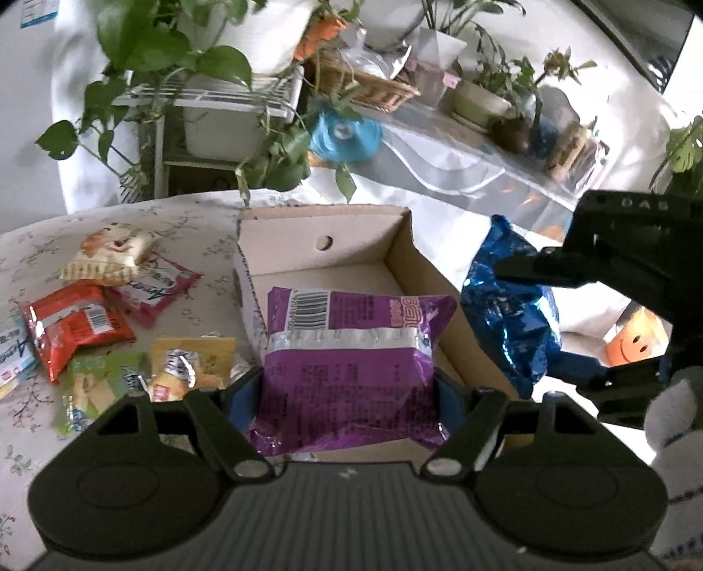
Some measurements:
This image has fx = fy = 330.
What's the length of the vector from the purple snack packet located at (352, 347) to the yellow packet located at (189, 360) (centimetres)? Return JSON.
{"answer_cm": 13.7}
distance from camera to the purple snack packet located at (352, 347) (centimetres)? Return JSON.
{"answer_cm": 13.0}
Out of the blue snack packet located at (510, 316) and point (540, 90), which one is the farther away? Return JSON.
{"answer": "point (540, 90)"}
